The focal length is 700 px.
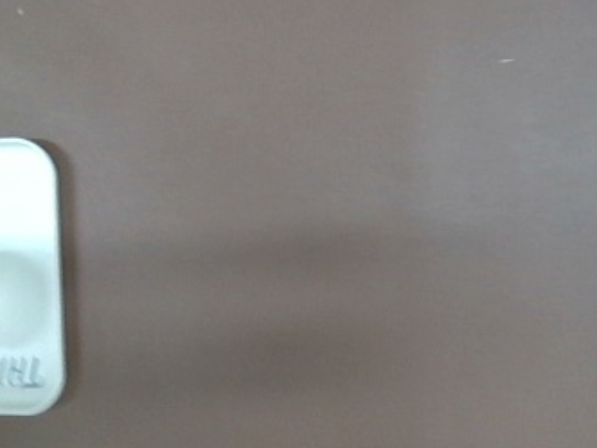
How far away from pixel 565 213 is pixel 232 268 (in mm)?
252

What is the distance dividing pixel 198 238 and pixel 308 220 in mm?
88

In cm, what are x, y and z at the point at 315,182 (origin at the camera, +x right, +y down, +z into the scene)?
(1.4, -3.1, 52.7)

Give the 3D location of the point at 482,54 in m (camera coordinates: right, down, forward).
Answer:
(0.134, -0.123, 0.497)

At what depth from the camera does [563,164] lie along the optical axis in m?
0.488

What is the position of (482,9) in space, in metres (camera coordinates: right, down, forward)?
(0.134, -0.156, 0.496)

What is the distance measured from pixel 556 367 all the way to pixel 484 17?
0.261 metres

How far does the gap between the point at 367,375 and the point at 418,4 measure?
0.278 m

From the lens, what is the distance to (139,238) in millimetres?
557

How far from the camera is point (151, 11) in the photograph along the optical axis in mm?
548

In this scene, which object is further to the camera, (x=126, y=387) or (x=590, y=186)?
(x=126, y=387)

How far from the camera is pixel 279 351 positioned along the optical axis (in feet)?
1.763

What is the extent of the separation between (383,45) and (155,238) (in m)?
0.230

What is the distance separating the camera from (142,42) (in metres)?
0.550

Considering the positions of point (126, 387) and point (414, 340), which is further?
point (126, 387)

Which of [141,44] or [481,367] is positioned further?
[141,44]

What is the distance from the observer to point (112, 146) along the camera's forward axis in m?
0.559

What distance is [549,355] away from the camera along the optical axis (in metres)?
0.495

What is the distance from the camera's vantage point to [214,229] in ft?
1.785

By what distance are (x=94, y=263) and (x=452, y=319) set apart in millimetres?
284

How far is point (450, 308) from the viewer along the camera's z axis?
50.9 cm
